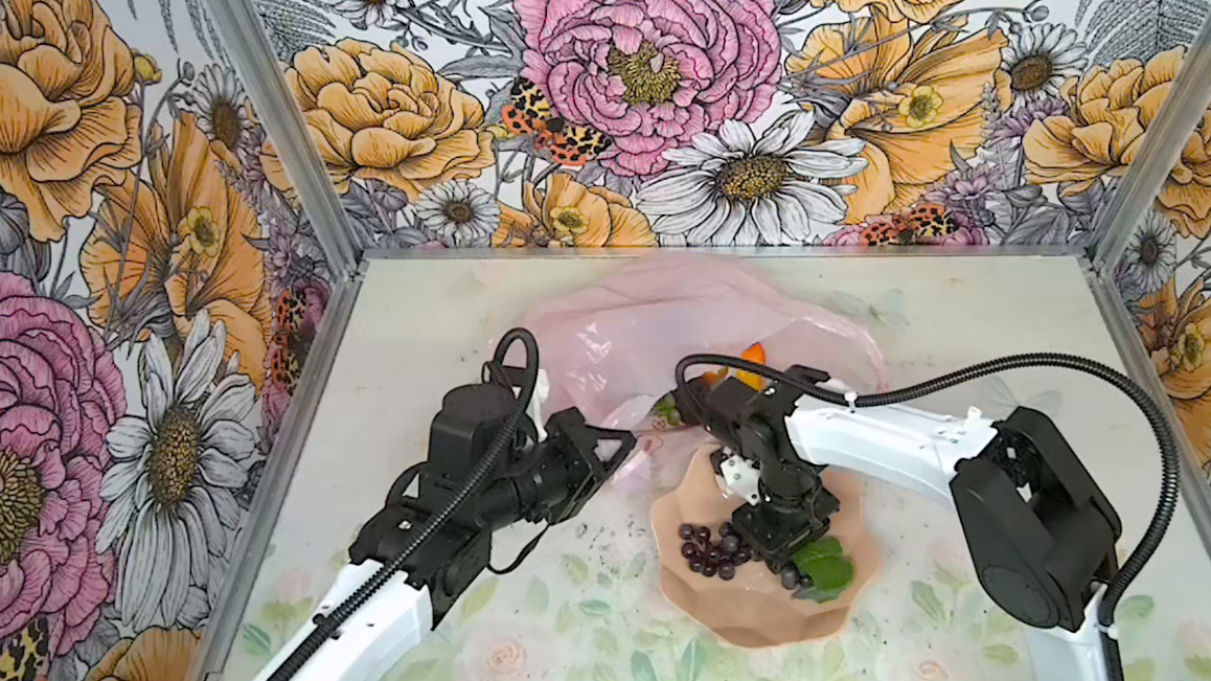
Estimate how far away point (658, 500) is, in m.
0.914
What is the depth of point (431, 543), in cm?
54.0
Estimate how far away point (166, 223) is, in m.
0.858
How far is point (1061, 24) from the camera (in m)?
1.009
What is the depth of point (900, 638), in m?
0.864
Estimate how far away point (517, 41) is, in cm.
101.6
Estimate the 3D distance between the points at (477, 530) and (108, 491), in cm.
42.8
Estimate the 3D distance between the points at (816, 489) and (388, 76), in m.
0.766
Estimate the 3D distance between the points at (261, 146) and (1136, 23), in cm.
114.6
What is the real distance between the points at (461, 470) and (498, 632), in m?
0.353
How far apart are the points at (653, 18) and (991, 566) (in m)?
0.756
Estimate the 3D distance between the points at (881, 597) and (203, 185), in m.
0.911
